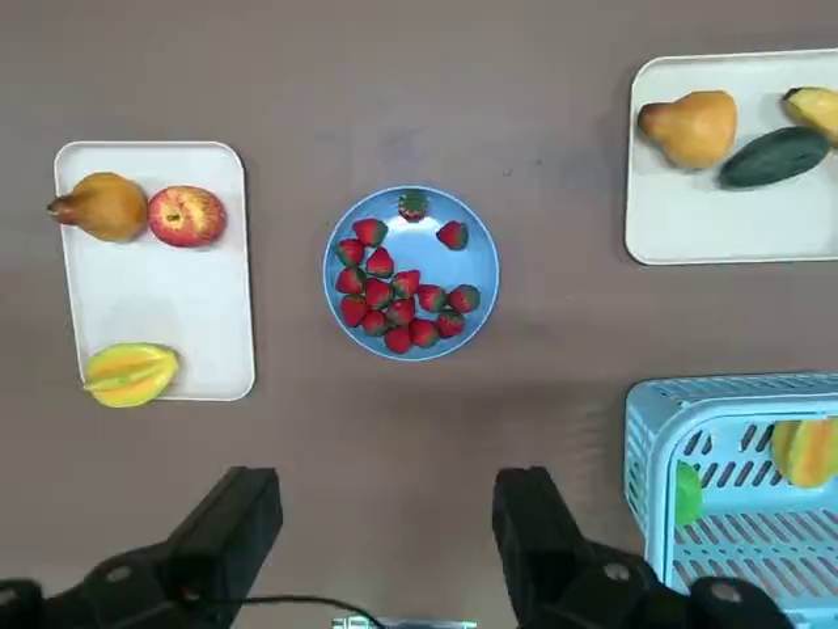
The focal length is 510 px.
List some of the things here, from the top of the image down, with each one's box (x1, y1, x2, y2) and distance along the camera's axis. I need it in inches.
white rectangular tray: [626, 48, 838, 265]; 22.4 in
dark green cucumber: [719, 127, 830, 189]; 20.5 in
white rectangular tray: [55, 142, 255, 401]; 24.1 in
blue bowl: [323, 186, 500, 362]; 23.0 in
red apple: [148, 186, 227, 248]; 21.1 in
red strawberry: [352, 219, 388, 246]; 22.0 in
red strawberry: [436, 221, 467, 250]; 22.3 in
red strawberry: [337, 238, 365, 267]; 22.1 in
red strawberry: [367, 246, 394, 278]; 22.2 in
red strawberry: [335, 267, 365, 295]; 22.3 in
red strawberry: [392, 270, 420, 299]; 22.3 in
red strawberry: [365, 278, 393, 309]; 22.5 in
red strawberry: [416, 284, 446, 312]; 22.3 in
red strawberry: [448, 284, 481, 313]; 22.5 in
red strawberry: [340, 295, 368, 328]; 22.7 in
red strawberry: [386, 299, 415, 326]; 22.6 in
red strawberry: [436, 309, 465, 338]; 22.6 in
red strawberry: [409, 318, 440, 349]; 22.8 in
red strawberry: [385, 326, 412, 354]; 22.8 in
blue plastic basket: [625, 373, 838, 629]; 23.5 in

